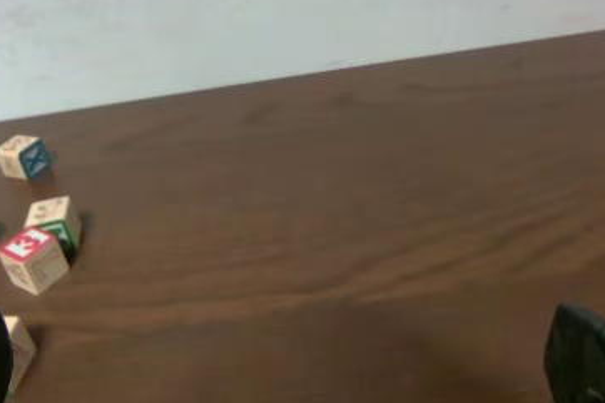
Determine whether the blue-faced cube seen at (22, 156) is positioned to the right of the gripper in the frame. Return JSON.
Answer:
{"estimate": false}
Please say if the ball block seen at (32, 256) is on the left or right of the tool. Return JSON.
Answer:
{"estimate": "left"}
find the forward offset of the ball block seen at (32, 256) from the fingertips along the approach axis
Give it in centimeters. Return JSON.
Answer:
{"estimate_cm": 21.9}
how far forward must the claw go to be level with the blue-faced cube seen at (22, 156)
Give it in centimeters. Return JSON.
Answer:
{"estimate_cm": 36.1}
